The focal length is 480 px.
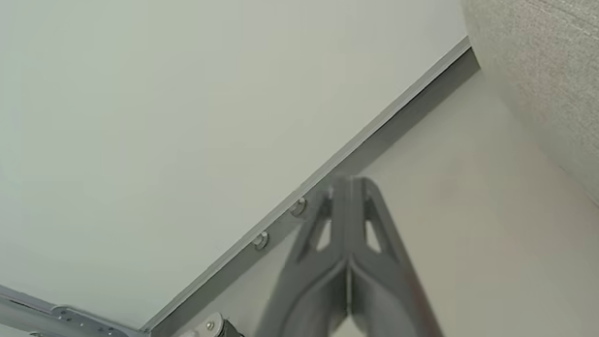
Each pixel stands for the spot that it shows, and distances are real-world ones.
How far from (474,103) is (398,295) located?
2.306 feet

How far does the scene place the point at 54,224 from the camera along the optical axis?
769 mm

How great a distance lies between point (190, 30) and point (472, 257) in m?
0.462

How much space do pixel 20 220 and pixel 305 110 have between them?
46.8cm

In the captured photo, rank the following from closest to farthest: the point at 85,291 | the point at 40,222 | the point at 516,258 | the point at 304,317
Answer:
1. the point at 304,317
2. the point at 516,258
3. the point at 40,222
4. the point at 85,291

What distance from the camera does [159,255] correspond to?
33.27 inches

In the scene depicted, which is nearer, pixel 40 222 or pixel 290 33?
pixel 290 33

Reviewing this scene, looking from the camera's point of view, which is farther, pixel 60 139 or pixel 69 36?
pixel 60 139

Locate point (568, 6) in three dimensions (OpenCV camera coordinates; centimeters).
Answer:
(14.5, -8.7, 24.2)

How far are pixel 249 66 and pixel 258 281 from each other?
1.362 feet

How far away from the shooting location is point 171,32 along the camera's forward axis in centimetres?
61.8

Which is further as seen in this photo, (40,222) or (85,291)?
(85,291)

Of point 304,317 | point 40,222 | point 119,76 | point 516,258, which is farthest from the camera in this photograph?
point 40,222

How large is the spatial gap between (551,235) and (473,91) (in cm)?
28.5

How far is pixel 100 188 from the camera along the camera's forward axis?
74.4 centimetres

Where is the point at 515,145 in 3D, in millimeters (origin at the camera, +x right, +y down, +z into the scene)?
(291, -30, 620)

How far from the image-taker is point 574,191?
53.0cm

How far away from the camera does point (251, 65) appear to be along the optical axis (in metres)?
0.663

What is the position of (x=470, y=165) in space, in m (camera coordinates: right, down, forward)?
(0.244, -0.005, 0.661)

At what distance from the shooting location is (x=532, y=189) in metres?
0.569

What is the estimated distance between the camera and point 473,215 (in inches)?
24.17

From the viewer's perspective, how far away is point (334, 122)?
2.430 ft

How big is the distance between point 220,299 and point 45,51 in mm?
556
